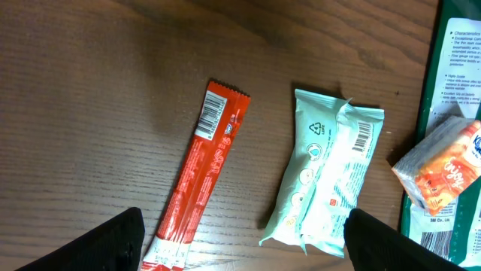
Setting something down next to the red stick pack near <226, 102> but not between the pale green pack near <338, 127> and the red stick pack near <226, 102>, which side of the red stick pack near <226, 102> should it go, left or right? left
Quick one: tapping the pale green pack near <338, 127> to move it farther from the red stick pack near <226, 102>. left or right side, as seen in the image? left
